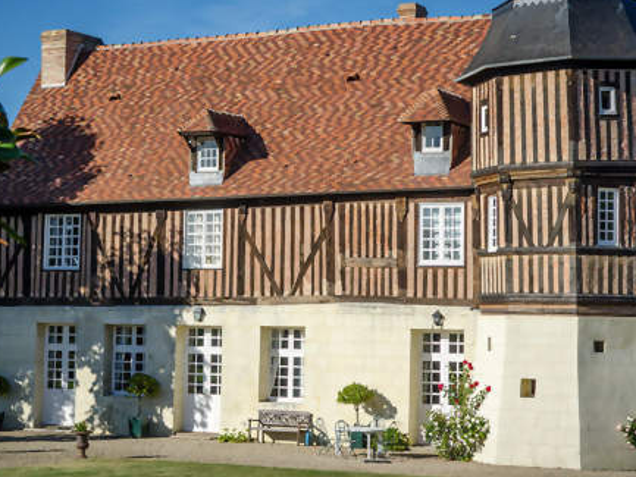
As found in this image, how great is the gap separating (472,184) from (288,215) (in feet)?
12.9

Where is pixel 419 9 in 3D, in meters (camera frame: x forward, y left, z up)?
(24.35, -2.29, 5.19)

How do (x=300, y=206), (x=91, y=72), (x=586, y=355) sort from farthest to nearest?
(x=91, y=72) → (x=300, y=206) → (x=586, y=355)

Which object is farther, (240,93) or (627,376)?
(240,93)

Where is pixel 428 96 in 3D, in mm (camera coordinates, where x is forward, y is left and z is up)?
(21005, -2148, 2781)

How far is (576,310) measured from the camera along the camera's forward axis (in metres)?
18.0

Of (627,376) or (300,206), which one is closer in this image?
(627,376)

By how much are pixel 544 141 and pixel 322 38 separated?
25.9ft

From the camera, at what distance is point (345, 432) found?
20560mm

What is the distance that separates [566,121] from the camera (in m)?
18.4

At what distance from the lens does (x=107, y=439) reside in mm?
22221

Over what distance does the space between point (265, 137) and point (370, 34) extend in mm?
3516

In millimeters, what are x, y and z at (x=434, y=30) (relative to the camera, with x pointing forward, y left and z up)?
(23507, -2533, 4557)

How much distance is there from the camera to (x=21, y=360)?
24067mm

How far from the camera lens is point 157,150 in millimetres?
23906

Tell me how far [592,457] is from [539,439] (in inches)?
35.1

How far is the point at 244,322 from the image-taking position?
2210 centimetres

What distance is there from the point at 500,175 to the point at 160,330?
821cm

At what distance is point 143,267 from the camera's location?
908 inches

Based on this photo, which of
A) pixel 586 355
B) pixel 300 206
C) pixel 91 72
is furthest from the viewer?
pixel 91 72

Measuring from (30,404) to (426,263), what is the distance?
9.80 m

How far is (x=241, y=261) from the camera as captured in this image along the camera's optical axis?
22259 millimetres
